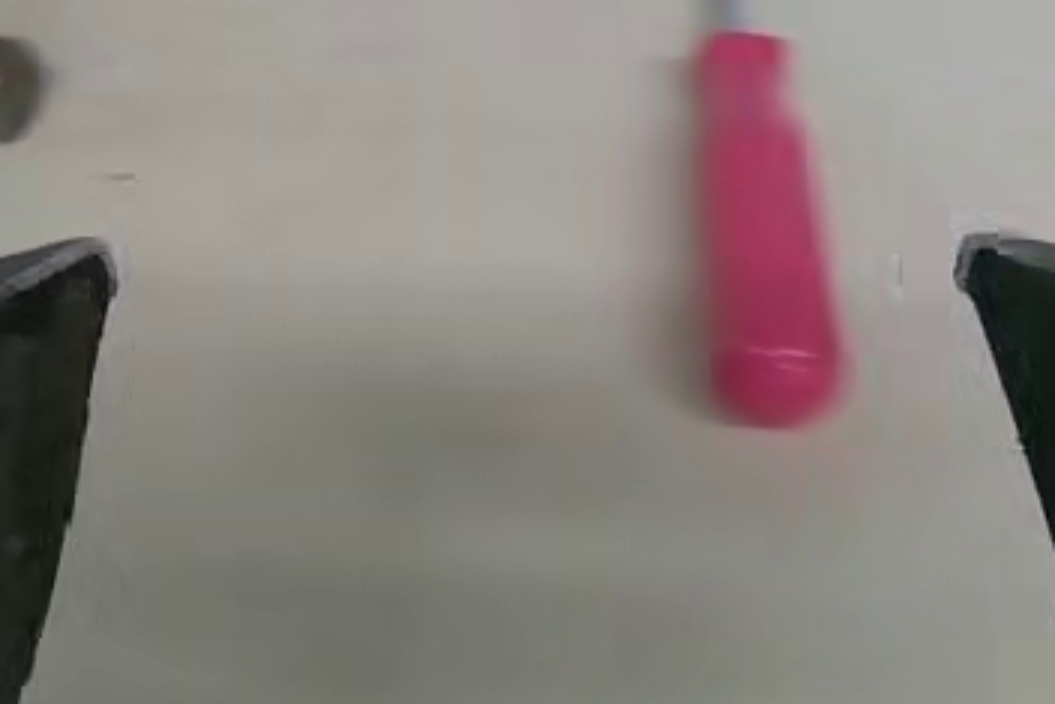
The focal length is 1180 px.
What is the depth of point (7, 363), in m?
0.078
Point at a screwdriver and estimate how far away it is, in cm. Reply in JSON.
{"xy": [765, 274], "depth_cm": 18.8}
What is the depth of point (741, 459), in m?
0.168
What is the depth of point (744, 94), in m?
0.224
